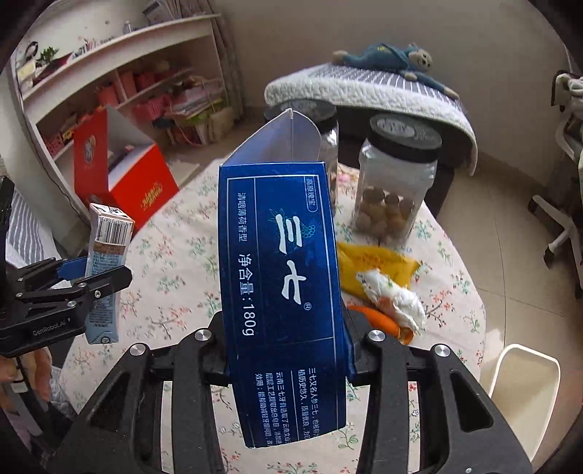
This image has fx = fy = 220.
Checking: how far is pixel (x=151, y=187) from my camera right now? 25.1 in.
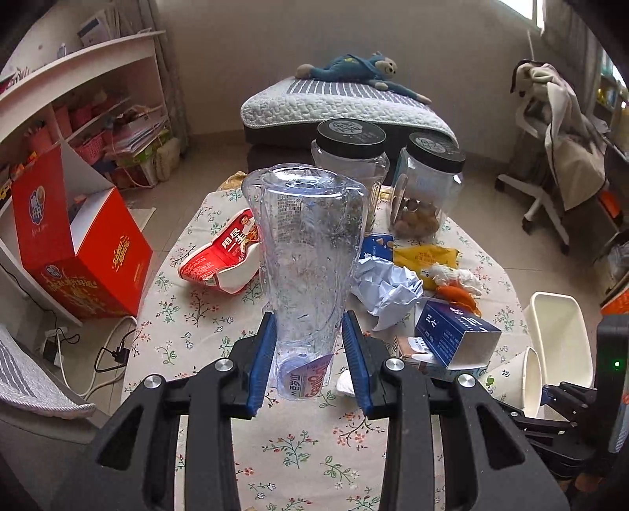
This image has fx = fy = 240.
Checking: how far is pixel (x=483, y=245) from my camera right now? 28.8 in.
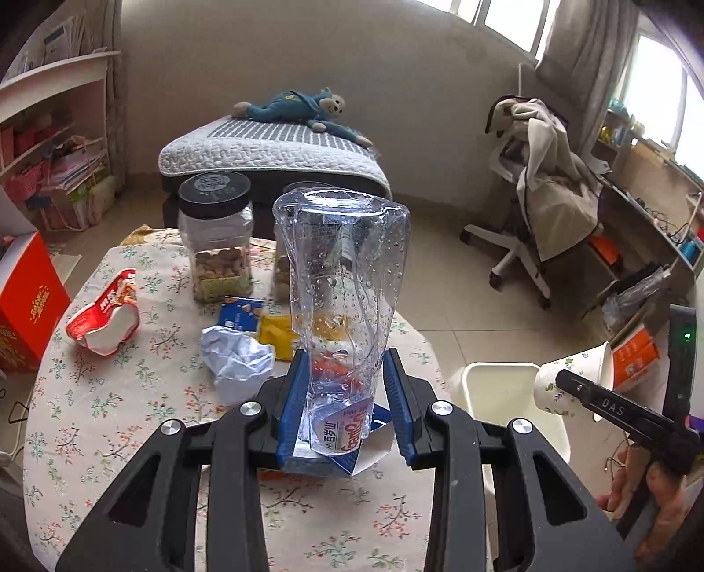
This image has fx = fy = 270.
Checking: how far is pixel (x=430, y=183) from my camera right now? 48.6 in.
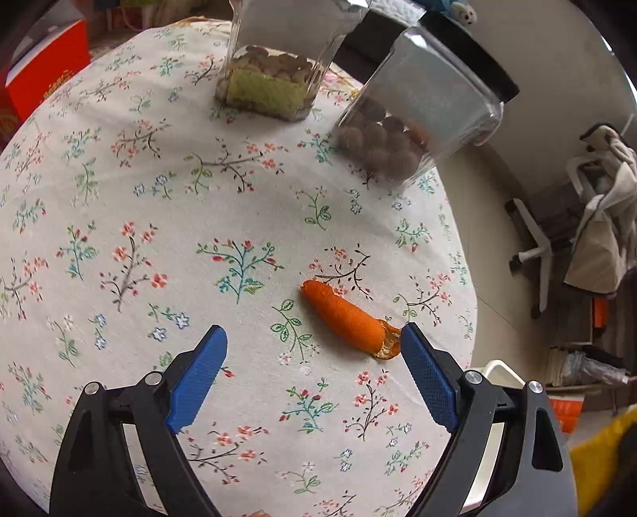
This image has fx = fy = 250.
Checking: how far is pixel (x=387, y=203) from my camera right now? 8.3 in.
